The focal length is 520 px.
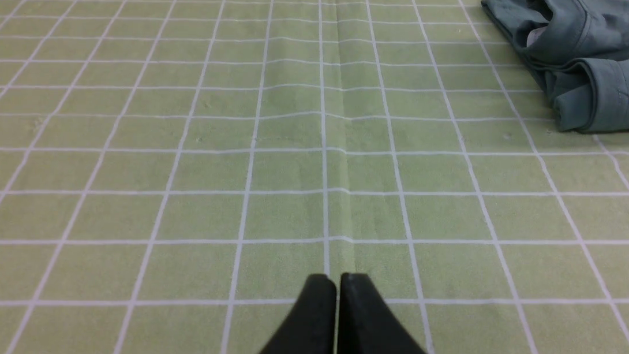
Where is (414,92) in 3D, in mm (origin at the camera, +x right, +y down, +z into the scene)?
(76, -64, 394)

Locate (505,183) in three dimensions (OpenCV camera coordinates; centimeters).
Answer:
(11.8, 0.4, 31.8)

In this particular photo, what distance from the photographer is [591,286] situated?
0.262 m

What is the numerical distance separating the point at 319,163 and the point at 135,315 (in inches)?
5.49

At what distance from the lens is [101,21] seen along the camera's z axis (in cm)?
47.2

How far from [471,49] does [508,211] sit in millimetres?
196

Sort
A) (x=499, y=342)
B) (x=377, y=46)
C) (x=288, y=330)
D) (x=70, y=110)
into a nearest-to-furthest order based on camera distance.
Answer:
(x=288, y=330) < (x=499, y=342) < (x=70, y=110) < (x=377, y=46)

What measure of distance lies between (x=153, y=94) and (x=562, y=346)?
1.002ft

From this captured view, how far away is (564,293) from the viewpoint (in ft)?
0.846

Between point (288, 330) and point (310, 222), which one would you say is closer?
point (288, 330)

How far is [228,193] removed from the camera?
30.5cm

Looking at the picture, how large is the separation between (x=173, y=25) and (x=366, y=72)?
0.183m

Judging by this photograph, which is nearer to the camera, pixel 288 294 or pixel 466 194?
pixel 288 294

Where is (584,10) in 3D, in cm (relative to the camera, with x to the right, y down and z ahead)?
(20.3, -12.5, 38.9)

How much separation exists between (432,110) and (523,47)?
0.352ft

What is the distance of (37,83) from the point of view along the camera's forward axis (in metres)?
0.393

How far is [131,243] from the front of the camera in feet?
0.903

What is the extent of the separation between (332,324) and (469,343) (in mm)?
166

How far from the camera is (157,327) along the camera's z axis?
0.238m

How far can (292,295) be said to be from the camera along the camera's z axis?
0.828 feet

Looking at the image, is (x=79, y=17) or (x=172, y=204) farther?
(x=79, y=17)

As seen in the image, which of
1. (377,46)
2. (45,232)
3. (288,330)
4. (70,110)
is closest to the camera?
(288,330)

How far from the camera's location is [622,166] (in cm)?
33.4
